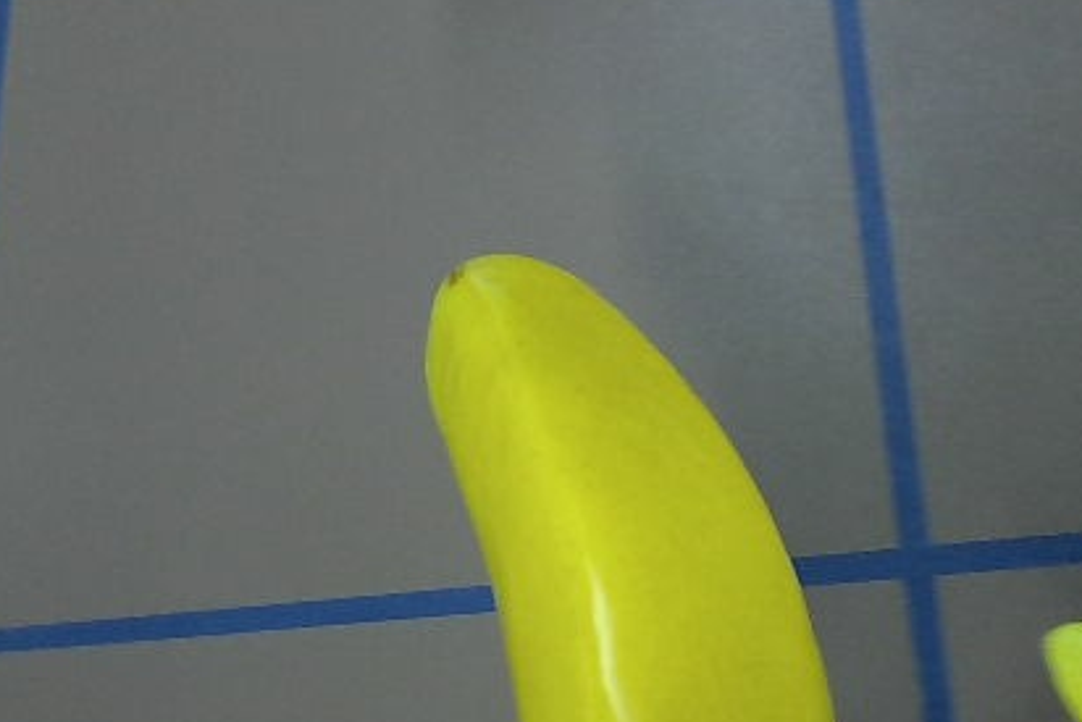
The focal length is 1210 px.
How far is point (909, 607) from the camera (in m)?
0.40
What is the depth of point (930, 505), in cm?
40.6
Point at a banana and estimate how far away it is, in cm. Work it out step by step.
Pixel: (655, 613)
Endpoints: (518, 695), (819, 649)
Size in the image = √((819 - 518)² + (695 - 649)²) = 304 px
Physical size ≈ 4.0 cm
Distance = focal length × physical size / size in the image = 1210 × 4.0 / 304 = 15.9 cm
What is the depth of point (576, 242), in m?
0.47
